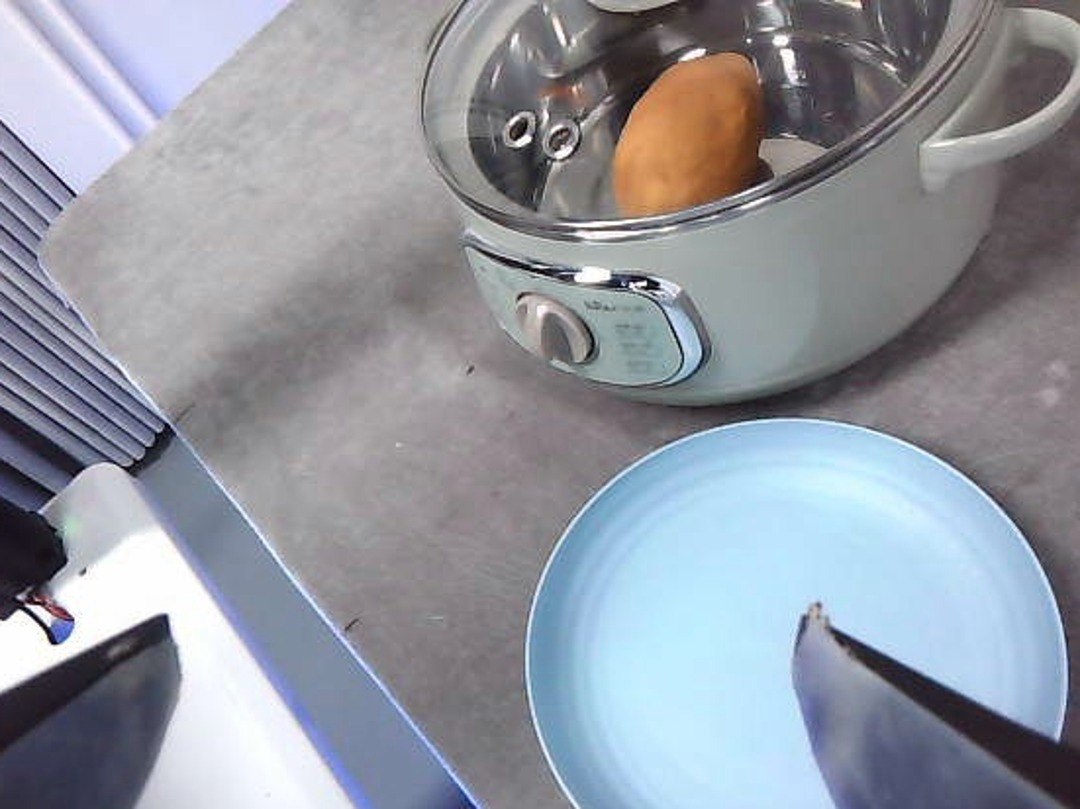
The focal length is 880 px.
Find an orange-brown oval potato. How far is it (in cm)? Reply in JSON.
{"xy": [685, 151], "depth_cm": 38.2}
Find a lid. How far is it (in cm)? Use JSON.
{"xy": [534, 87], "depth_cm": 44.3}
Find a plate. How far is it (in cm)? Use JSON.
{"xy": [681, 578], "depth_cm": 39.1}
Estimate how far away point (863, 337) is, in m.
0.376
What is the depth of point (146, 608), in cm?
52.1
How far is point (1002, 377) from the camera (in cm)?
38.5
